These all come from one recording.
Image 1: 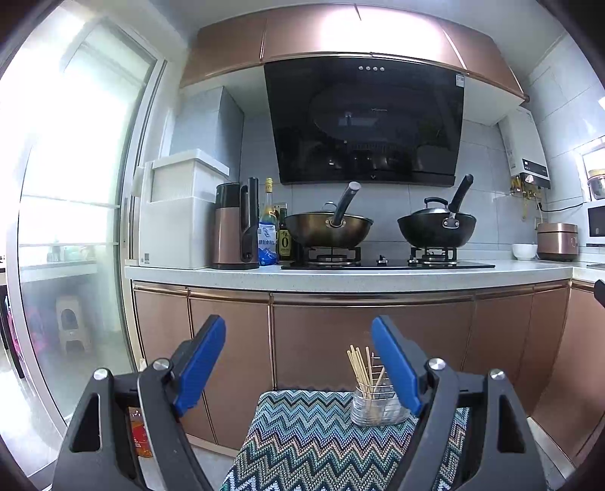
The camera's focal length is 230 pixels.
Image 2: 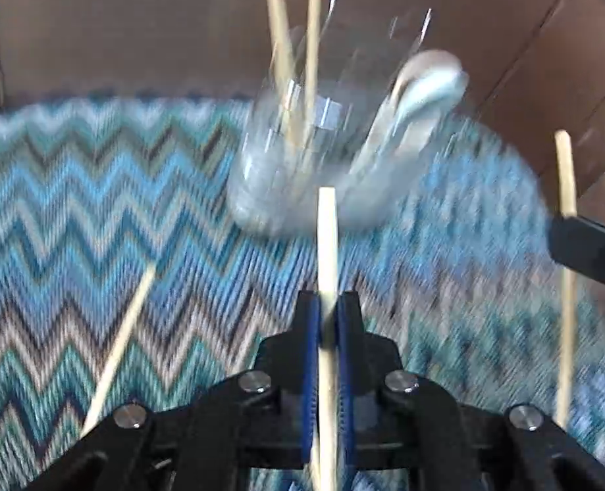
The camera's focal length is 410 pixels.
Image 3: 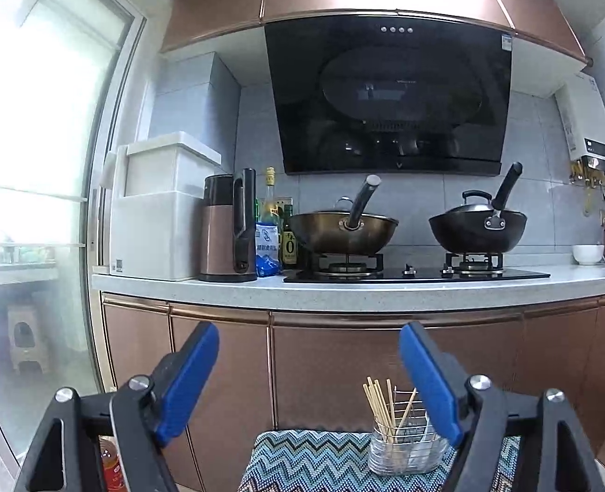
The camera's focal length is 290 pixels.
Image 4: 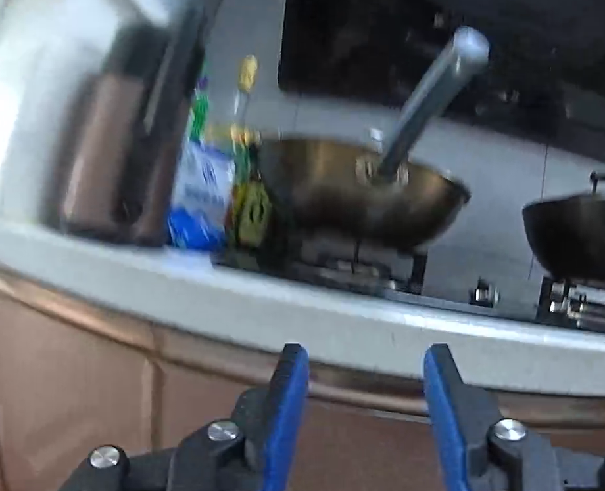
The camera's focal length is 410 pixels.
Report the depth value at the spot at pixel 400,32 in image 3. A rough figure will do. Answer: 0.70 m
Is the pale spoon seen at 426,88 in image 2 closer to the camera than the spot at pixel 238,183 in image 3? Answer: yes
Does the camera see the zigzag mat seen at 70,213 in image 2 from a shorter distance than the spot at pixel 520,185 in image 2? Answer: yes
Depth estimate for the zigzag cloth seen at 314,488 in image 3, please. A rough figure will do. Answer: 0.36 m
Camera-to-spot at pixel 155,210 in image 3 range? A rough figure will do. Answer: 0.63 m
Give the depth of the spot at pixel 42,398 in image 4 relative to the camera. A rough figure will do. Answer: 0.35 m
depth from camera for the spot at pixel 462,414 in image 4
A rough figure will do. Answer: 0.08 m
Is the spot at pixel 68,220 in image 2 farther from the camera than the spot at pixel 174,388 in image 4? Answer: no
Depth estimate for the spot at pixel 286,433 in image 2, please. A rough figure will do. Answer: 0.07 m
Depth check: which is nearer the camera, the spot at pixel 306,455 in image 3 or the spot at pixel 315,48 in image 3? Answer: the spot at pixel 306,455 in image 3
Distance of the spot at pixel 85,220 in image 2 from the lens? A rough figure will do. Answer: 0.26 m
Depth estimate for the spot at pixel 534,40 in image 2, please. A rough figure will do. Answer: 0.40 m
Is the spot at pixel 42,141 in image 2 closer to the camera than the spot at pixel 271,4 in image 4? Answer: yes
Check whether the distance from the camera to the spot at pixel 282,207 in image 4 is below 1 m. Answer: yes
